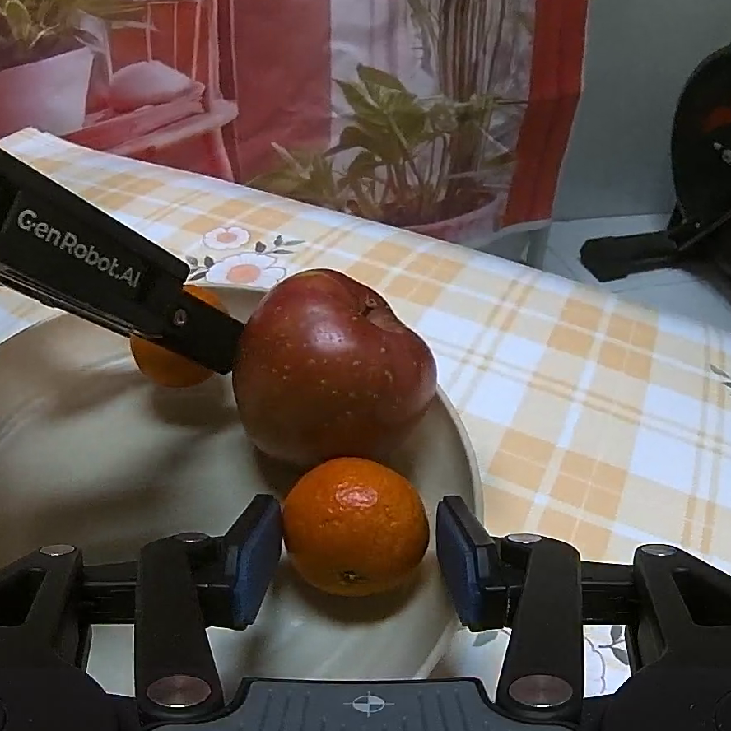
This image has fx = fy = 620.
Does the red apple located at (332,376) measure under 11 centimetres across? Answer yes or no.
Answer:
Yes.
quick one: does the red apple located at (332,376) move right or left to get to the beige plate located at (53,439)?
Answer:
Left.
